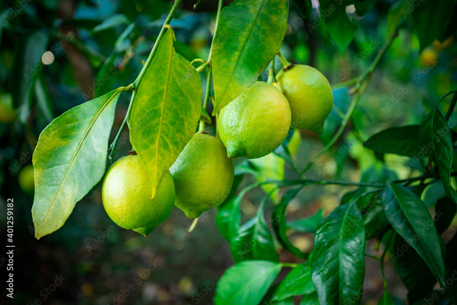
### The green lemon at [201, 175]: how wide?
5 centimetres

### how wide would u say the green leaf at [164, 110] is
5 centimetres

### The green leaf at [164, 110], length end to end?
12 centimetres

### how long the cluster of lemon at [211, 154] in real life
21 centimetres

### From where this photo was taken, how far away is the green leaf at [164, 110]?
29 centimetres

